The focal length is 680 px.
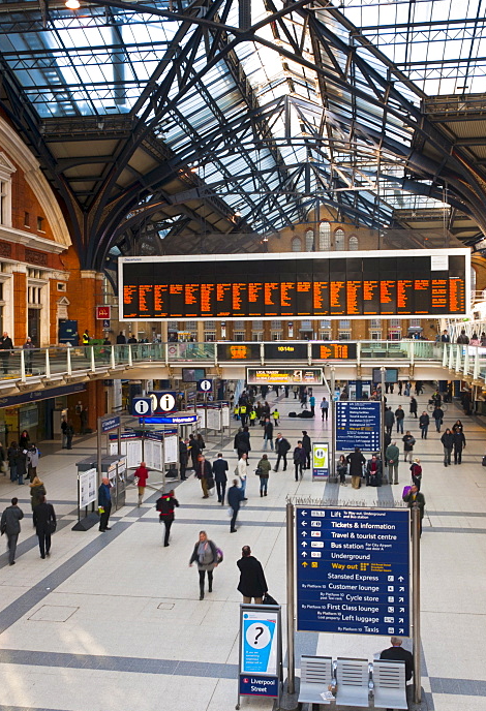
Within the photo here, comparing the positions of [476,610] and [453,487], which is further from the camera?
[453,487]

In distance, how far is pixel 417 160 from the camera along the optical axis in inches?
1232

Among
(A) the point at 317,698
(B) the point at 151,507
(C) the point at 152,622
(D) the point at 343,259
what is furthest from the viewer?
(D) the point at 343,259

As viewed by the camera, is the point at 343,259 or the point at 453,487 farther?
the point at 343,259

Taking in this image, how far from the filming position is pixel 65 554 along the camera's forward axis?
47.0 feet

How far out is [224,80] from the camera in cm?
3026

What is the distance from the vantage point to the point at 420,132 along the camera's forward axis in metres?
26.9

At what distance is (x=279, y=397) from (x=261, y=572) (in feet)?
129

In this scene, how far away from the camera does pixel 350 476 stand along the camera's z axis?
20.9 m

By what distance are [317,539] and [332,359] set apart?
19921 millimetres

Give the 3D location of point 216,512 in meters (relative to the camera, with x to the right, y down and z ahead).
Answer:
(-0.67, 3.97, 17.50)

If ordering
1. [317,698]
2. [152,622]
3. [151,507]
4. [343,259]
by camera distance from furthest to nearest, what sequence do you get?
[343,259], [151,507], [152,622], [317,698]

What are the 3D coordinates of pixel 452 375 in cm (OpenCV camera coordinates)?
(843, 80, 2748)

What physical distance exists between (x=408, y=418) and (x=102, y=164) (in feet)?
67.8

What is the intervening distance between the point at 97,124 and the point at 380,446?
58.9ft

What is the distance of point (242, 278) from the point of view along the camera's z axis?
2673cm

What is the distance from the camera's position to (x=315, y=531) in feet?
27.2

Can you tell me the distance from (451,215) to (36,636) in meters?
44.1

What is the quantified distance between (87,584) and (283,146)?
104ft

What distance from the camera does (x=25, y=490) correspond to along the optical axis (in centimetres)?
2084

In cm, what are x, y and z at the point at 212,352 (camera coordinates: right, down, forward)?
(-131, -12, 2946)

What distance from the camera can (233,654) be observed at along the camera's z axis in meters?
9.68

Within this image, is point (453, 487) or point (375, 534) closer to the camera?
point (375, 534)
